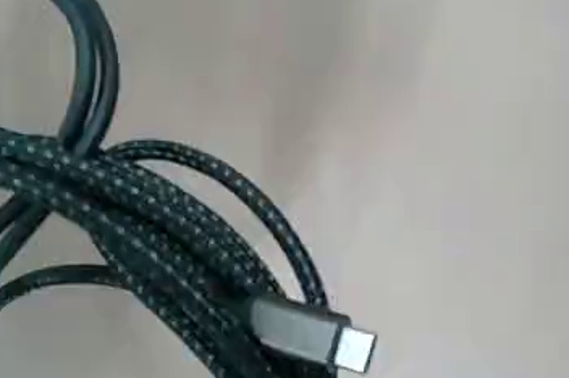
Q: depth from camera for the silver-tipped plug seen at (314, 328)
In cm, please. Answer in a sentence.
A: The camera is separated from the silver-tipped plug seen at (314, 328) by 12.0 cm.
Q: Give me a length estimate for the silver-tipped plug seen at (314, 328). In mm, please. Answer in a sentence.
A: Lengthwise, the silver-tipped plug seen at (314, 328) comes in at around 25 mm.
